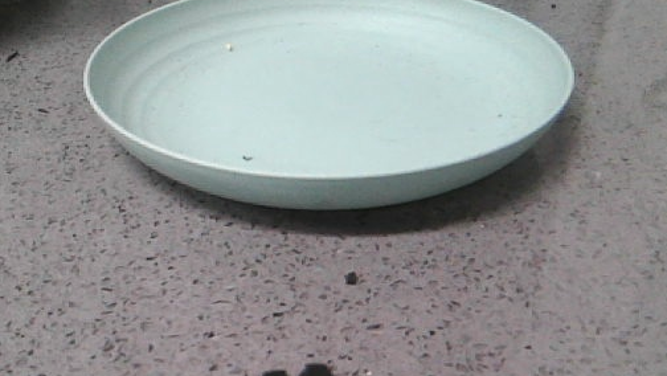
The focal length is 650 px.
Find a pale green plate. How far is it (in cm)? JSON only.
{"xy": [203, 162], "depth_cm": 20.9}
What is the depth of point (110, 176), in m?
0.255
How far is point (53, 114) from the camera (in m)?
0.298
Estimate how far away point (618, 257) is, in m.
0.212
